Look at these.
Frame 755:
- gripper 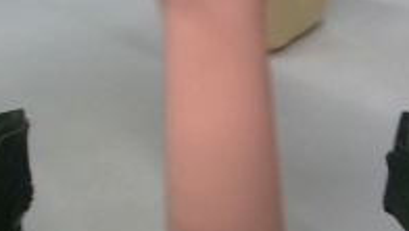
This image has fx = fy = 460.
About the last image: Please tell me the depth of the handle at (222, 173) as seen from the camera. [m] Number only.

0.120

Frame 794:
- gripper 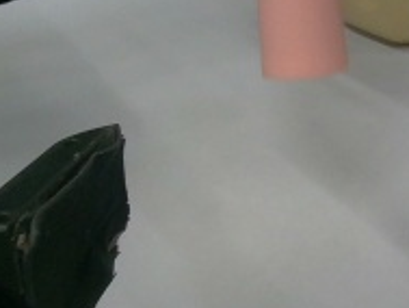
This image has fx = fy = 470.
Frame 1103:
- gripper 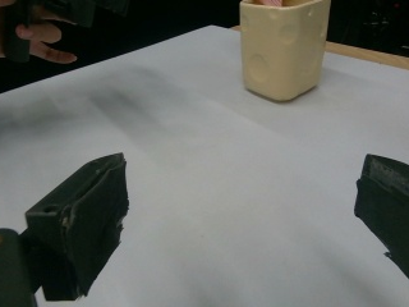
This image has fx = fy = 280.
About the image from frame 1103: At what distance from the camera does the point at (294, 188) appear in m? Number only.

0.232

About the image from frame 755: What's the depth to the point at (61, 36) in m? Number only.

0.405

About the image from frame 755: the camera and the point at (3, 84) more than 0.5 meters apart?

No.

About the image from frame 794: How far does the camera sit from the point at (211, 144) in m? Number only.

0.282

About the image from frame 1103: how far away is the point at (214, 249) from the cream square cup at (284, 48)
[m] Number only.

0.219

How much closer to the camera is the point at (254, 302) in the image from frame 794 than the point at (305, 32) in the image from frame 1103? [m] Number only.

0.092

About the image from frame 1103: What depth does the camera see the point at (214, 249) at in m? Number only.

0.198

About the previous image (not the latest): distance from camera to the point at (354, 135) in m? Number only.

0.260

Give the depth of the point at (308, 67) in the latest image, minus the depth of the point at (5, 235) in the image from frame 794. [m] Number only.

0.257

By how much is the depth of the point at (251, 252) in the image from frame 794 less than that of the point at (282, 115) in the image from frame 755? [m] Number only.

0.070

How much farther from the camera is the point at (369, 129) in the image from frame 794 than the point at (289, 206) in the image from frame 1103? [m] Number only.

0.044

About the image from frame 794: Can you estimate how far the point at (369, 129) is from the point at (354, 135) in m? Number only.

0.010

